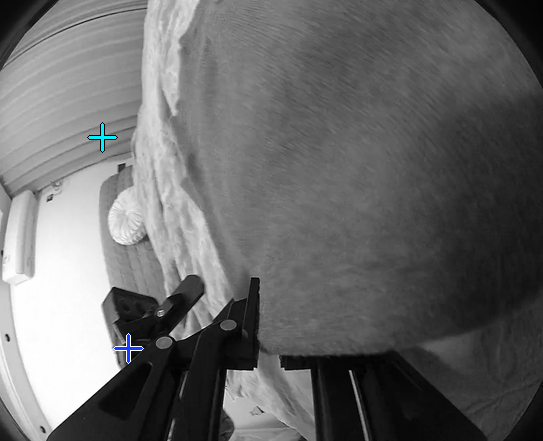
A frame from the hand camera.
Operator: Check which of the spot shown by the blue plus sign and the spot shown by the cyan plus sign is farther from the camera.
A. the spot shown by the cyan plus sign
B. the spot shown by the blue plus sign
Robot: A
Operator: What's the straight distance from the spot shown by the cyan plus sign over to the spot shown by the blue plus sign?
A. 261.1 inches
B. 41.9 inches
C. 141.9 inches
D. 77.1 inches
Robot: D
